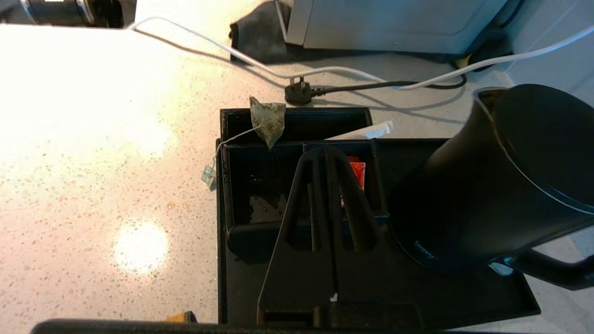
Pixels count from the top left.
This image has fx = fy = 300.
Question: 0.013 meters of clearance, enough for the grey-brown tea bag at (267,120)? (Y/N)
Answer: N

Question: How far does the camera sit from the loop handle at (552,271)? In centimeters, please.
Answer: 29.6 centimeters

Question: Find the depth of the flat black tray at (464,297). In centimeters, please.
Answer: 33.9 centimeters

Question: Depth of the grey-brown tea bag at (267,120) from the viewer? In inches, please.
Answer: 10.7 inches

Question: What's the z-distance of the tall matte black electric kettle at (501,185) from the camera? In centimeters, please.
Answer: 22.2 centimeters

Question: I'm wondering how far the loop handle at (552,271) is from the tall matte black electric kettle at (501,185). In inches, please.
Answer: 6.0 inches

